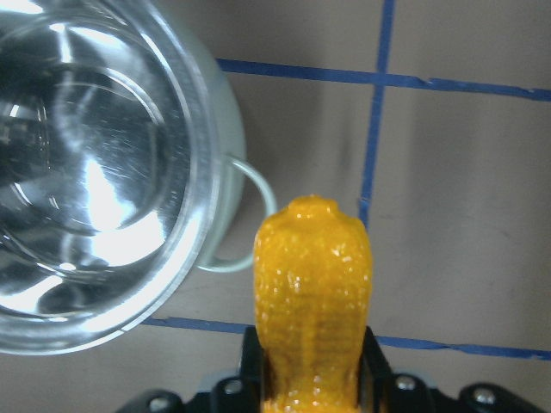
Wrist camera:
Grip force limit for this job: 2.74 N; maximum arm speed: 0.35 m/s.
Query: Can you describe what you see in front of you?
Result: A shiny metal pot with a pale outside and a looped handle sits on the left, on a light brown surface marked with blue lines. A glossy yellow-orange object with a bumpy surface is at the bottom, between the dark parts of my gripper.
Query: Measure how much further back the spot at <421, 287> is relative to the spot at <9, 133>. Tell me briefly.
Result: 51 millimeters.
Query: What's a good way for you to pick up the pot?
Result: I should grip it firmly by its looped side handle or its rim and keep it level as I lift.
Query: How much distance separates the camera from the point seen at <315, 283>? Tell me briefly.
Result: Approximately 135 millimeters.
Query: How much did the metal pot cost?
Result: I can't tell what the pot cost from a photo.
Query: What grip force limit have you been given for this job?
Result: My grip force limit for this job is 2.74 N.
